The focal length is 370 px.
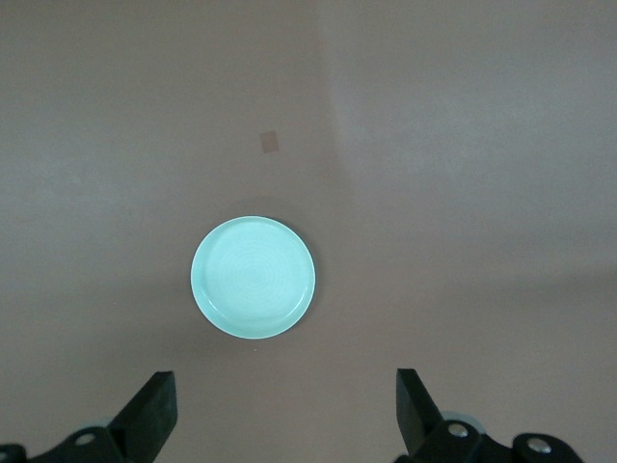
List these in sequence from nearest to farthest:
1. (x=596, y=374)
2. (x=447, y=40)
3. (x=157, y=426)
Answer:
(x=157, y=426) < (x=447, y=40) < (x=596, y=374)

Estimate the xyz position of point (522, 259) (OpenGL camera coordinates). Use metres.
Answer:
(0.320, -0.037, -0.564)

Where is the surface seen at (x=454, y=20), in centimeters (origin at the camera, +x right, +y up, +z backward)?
(20.6, 30.9, -53.3)

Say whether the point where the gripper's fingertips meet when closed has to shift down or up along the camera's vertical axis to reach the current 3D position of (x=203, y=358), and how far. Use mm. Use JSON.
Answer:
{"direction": "down", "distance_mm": 131}

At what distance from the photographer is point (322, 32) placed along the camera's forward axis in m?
0.54

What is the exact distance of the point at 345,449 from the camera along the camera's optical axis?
0.60 meters

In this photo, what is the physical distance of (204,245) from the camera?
55.9 cm

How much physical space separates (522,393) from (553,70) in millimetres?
491

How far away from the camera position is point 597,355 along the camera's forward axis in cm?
57.8

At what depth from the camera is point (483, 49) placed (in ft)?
1.76

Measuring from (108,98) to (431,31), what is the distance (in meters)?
0.48

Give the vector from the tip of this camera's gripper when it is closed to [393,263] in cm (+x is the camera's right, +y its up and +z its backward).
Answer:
(13.5, 2.0, -40.4)

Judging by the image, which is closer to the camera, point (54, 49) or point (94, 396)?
point (54, 49)

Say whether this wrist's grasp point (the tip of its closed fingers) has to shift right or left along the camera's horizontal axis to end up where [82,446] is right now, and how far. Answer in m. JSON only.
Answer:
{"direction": "left", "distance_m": 0.052}

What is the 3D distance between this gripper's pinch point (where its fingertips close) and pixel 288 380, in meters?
0.46

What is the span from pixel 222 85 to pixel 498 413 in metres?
0.66

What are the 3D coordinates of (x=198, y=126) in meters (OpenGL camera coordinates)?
(-0.168, 0.161, -0.551)

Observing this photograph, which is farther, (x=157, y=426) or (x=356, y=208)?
(x=356, y=208)

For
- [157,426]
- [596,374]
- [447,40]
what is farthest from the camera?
[596,374]

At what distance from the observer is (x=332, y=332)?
580 millimetres

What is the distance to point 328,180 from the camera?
557 mm

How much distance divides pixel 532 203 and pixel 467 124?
153 mm

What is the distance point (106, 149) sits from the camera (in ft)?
1.82

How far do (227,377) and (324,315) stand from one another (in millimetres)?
184

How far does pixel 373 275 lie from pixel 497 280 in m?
0.19

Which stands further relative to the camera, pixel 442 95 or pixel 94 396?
pixel 94 396

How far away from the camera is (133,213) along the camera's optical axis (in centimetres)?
56.5
